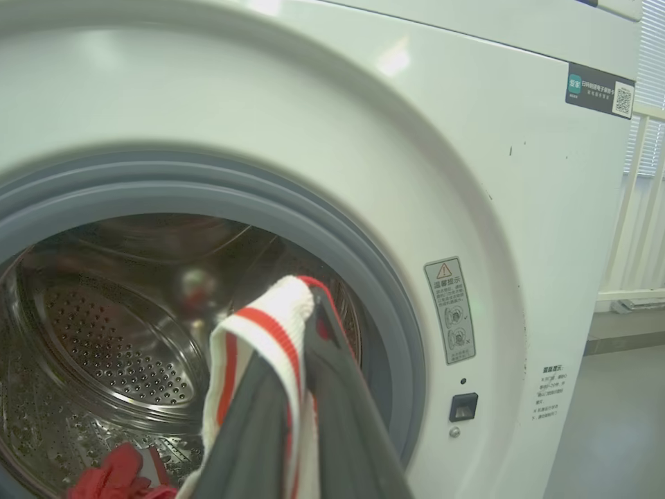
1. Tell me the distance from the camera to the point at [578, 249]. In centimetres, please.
Around 21 cm.
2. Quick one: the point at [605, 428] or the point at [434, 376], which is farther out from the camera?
The point at [605, 428].
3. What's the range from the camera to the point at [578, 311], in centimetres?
Around 22 cm.
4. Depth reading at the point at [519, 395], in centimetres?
Around 23 cm.
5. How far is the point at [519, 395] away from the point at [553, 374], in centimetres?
Around 3 cm.
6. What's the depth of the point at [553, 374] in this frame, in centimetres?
Around 23 cm.
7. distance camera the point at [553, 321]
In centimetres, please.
Around 22 cm.
